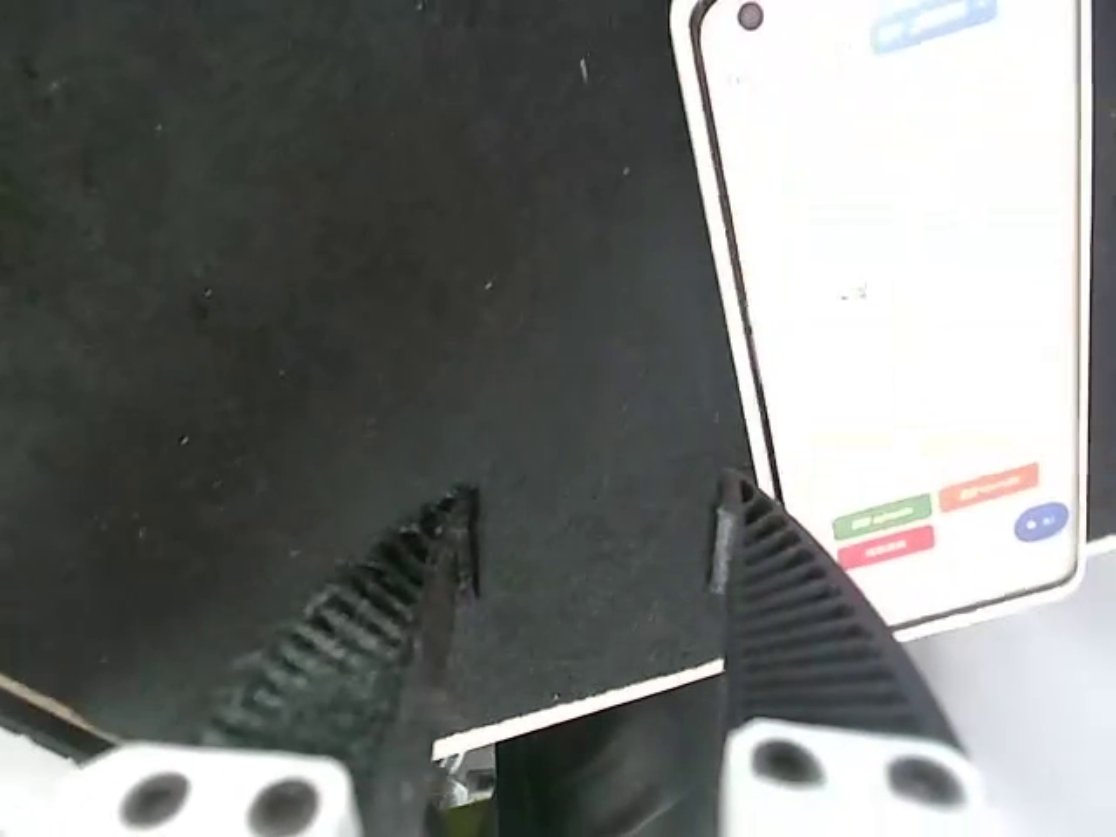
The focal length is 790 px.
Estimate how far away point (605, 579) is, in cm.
20.6
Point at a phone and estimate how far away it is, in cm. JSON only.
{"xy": [890, 260], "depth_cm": 16.6}
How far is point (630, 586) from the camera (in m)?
0.21
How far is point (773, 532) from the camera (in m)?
0.12
